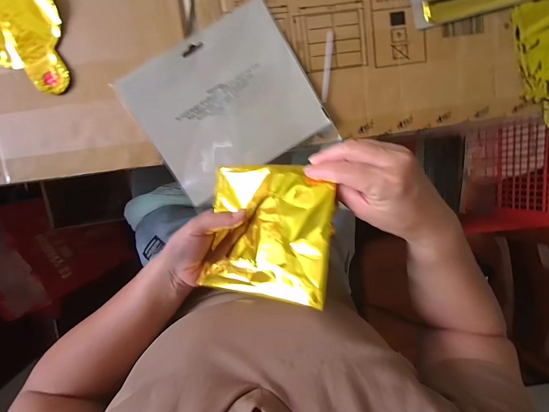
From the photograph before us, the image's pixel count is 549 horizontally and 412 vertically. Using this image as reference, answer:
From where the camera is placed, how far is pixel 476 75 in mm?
342

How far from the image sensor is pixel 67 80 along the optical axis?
0.306 metres

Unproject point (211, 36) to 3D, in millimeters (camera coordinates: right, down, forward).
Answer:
(-73, -195, 311)

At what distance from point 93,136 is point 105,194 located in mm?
705

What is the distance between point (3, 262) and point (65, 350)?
24.93 inches

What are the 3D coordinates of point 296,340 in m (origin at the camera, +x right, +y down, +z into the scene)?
(0.018, 0.113, 0.228)

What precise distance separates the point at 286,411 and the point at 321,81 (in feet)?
1.071

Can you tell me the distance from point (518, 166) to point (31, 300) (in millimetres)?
1347

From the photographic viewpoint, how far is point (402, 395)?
20.0 cm

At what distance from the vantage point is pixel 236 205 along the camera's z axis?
30.2 cm

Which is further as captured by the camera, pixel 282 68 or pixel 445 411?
pixel 282 68

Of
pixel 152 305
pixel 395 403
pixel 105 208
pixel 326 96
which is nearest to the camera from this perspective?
pixel 395 403

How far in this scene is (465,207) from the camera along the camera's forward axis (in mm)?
703

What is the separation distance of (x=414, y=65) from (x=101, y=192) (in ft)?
3.128

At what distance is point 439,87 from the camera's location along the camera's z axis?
34.3cm

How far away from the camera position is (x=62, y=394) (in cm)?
26.8

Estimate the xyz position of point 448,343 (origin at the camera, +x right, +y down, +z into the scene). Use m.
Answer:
(0.183, 0.145, 0.285)

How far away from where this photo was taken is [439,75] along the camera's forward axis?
0.340 metres

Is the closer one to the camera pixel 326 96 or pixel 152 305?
pixel 152 305

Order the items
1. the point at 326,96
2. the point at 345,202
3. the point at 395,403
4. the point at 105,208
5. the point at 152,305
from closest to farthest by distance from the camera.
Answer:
1. the point at 395,403
2. the point at 345,202
3. the point at 152,305
4. the point at 326,96
5. the point at 105,208

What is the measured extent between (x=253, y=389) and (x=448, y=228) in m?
0.211

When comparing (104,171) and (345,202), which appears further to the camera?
(104,171)

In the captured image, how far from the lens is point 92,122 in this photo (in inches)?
12.27
